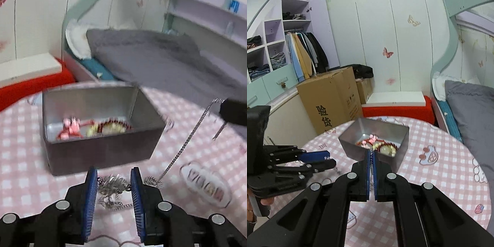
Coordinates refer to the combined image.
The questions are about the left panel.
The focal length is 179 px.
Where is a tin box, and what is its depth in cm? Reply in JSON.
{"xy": [104, 152], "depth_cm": 20.3}
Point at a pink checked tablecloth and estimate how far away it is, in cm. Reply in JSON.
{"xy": [3, 169], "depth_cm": 19.7}
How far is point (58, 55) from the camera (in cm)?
133.1
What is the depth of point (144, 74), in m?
0.92
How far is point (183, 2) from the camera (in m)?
1.42
